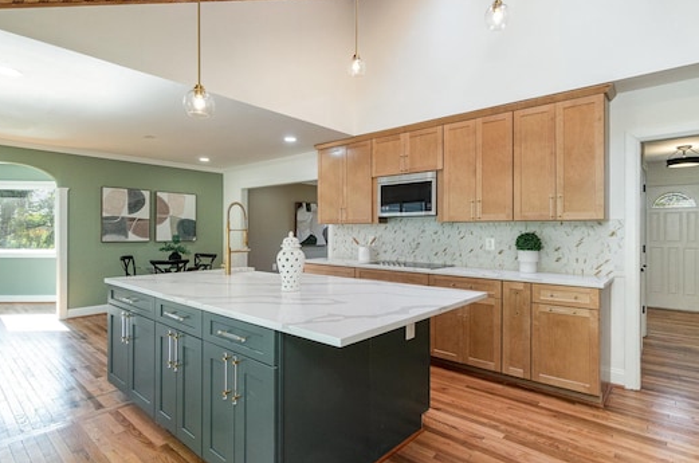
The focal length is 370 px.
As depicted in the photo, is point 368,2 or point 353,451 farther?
point 368,2

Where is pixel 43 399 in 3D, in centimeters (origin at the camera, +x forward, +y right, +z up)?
(299, -237, -129)

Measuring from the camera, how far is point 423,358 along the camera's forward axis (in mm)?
2479

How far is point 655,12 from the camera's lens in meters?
2.66

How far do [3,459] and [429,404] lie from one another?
2.61 meters

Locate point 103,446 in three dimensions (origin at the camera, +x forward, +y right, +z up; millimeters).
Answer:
(2353, -1487, -1296)

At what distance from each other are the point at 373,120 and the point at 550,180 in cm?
220

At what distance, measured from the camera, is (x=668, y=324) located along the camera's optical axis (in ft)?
16.6

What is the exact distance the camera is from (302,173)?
586 cm

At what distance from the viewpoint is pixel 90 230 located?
595cm

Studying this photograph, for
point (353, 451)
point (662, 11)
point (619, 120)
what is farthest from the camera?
point (619, 120)

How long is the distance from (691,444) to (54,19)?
4797 millimetres

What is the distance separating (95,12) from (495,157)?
11.1 feet

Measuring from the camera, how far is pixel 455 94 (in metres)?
3.79

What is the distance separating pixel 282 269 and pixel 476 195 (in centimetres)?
222

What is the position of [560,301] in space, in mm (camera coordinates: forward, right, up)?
(2917, 1654, -540)

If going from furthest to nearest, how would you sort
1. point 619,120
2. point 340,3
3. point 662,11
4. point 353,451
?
point 340,3
point 619,120
point 662,11
point 353,451

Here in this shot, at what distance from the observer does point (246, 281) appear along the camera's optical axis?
2.74 m

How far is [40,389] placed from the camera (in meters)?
3.16

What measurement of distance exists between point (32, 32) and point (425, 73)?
337cm

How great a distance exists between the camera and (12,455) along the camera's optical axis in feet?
7.47

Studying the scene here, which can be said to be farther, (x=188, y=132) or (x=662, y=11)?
(x=188, y=132)
